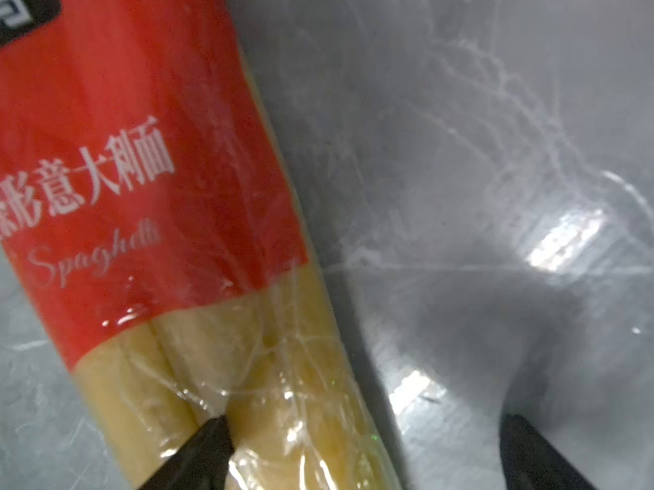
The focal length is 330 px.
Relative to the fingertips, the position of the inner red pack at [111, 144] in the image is higher.
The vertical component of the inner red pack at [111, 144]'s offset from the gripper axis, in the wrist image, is 7.3 cm up.
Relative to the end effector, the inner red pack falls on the left.
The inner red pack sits 7.3 cm from the camera.
